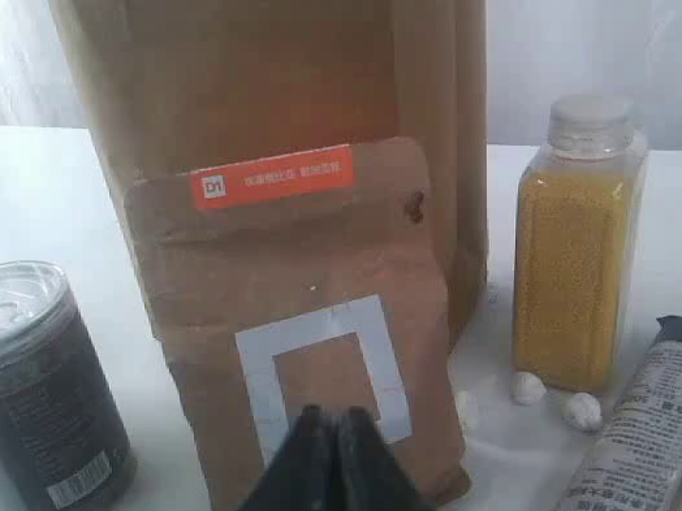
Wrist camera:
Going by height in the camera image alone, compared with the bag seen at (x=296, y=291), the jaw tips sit lower.
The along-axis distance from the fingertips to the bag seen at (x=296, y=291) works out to 14.9 centimeters.
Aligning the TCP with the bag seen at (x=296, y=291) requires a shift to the left.
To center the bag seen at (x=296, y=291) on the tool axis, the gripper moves 1.2 centimeters to the left and 2.5 centimeters down.
